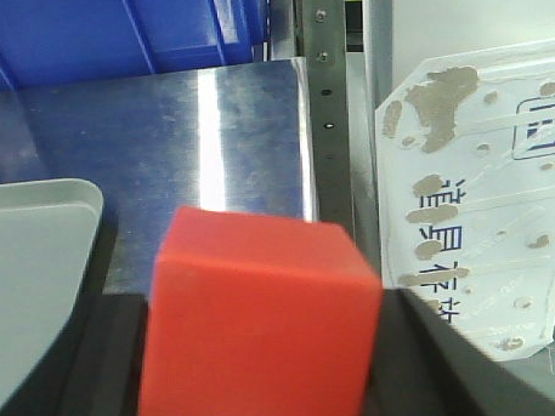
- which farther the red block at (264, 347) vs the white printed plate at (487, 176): the white printed plate
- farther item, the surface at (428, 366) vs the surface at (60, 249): the surface at (60, 249)
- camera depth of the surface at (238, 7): 0.50 m
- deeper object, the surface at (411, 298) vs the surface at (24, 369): the surface at (24, 369)
